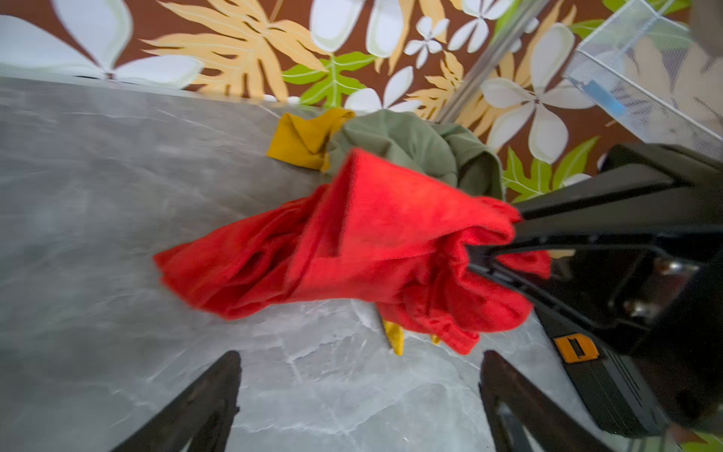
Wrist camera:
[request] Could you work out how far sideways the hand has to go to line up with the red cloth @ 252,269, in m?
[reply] 0.070 m to the left
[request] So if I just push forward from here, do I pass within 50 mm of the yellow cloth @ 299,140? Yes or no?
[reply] No
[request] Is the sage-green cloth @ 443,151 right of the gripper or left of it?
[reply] Right
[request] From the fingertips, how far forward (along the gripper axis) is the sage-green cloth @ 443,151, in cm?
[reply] ~22.0 cm
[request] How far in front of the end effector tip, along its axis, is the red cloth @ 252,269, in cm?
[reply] ~7.8 cm
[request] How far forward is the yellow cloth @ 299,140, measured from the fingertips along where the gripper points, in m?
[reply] ~0.382 m
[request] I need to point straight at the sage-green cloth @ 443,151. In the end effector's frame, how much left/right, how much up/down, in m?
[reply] 0.095 m to the right, 0.029 m up
